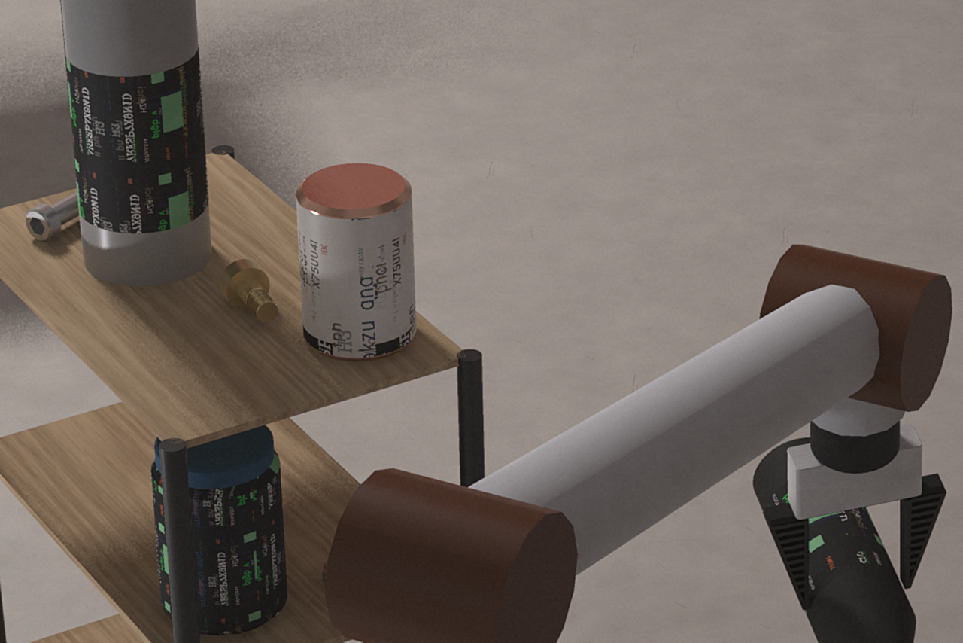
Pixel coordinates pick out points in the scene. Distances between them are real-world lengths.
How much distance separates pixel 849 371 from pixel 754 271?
1.141 metres

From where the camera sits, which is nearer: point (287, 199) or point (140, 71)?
point (140, 71)

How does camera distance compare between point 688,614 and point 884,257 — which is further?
point 884,257

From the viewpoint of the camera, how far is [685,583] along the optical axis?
2976 millimetres

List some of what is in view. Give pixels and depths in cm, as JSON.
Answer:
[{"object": "jar", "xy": [230, 531], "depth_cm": 221.6}, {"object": "can", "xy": [356, 261], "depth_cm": 216.9}]

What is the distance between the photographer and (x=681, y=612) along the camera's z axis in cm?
293.6

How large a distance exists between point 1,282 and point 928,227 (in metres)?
0.958

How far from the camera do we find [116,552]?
2.352 metres

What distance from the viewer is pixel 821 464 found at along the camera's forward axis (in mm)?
2506

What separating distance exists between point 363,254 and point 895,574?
637mm

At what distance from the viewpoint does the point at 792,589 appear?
296.3 cm

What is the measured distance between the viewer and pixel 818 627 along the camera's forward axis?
2.587m

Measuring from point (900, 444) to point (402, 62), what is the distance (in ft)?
5.029

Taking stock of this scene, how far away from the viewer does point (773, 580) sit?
2.976 metres

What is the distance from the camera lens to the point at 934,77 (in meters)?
3.879

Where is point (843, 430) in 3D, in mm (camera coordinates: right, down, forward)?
(260, 78, 2459)

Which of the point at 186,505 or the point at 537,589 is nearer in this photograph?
the point at 537,589

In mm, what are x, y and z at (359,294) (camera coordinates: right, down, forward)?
(-78, -17, 2181)
